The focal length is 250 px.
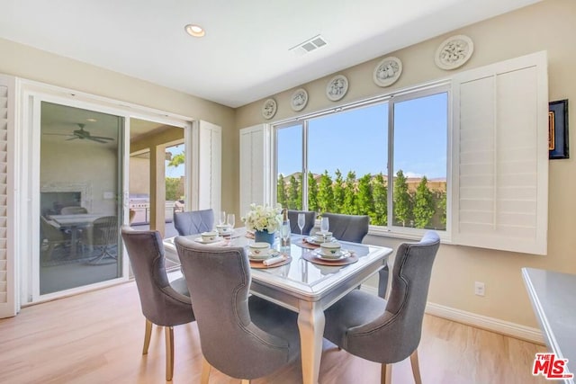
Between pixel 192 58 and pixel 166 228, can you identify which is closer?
pixel 192 58

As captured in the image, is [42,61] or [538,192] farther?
[42,61]

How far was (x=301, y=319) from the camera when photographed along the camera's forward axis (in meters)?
1.18

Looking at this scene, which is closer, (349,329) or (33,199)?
(349,329)

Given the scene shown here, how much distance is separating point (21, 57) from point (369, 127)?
375cm

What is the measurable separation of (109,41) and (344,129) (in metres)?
2.72

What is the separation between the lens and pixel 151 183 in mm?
5355

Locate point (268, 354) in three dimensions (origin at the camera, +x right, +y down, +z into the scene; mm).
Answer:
(-89, 746, 1134)

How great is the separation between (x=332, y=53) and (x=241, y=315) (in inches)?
107

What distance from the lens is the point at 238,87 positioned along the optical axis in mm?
3592

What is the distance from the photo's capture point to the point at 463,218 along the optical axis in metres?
2.19

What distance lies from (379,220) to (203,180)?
8.70ft

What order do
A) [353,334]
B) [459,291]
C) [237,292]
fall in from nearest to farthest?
[237,292] → [353,334] → [459,291]

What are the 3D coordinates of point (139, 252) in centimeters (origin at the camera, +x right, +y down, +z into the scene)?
(-89, 36, 148)

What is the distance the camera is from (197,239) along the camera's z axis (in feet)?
6.96

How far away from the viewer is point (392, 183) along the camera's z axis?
110 inches

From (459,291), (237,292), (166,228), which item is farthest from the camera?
(166,228)

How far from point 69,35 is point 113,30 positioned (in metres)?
0.47

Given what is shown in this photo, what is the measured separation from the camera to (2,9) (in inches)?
79.4

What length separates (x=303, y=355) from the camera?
117 centimetres

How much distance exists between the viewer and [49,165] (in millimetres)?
2721

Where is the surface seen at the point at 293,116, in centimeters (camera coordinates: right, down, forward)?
(9, -111, 363)

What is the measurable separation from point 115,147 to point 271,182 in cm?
214
